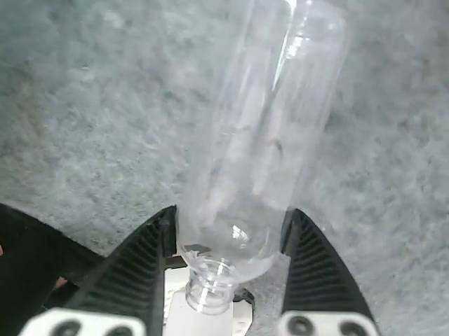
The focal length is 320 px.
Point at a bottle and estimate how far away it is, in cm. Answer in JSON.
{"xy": [270, 111], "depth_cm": 14.5}
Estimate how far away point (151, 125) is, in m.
0.168
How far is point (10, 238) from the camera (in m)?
0.207
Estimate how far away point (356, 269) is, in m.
0.228
